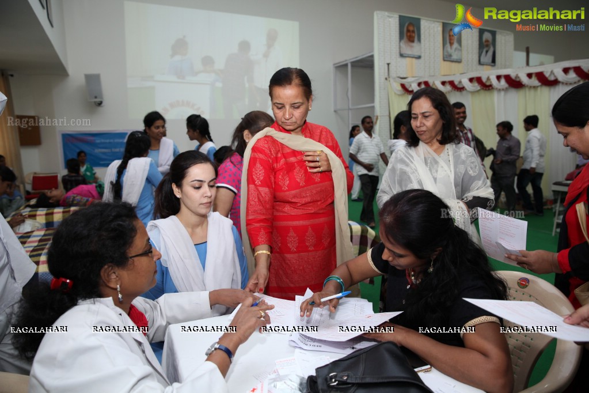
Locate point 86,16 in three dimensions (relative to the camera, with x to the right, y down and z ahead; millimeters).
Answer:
(-3710, -3193, 6750)

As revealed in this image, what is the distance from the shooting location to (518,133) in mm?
7559

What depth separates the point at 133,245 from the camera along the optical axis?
1121 mm

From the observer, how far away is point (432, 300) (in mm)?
1197

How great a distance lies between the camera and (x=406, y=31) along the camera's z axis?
26.4 feet

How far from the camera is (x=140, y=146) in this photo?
329 centimetres

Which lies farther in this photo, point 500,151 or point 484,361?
point 500,151

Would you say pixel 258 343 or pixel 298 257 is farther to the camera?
pixel 298 257

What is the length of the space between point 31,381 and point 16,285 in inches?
31.9

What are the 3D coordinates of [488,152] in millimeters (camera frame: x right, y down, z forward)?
(3648, -828, 7129)

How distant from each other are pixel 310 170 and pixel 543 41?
49.3ft

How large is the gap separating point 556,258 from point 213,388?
1.34 meters

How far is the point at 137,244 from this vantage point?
3.71 feet

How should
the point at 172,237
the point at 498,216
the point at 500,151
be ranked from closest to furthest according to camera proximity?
the point at 498,216 → the point at 172,237 → the point at 500,151

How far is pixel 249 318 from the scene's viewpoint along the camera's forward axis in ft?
3.63

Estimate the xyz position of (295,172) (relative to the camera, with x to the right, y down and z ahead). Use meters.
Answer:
(0.01, -0.11, 1.80)

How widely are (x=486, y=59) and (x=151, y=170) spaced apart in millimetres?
9194

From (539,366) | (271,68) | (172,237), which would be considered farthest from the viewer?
(271,68)

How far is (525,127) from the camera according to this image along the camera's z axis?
651 cm

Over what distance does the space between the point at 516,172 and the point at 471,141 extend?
2.82 metres

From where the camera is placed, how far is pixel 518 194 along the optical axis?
7406 mm

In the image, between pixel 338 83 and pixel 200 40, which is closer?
pixel 200 40

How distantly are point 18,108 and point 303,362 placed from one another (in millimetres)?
7769
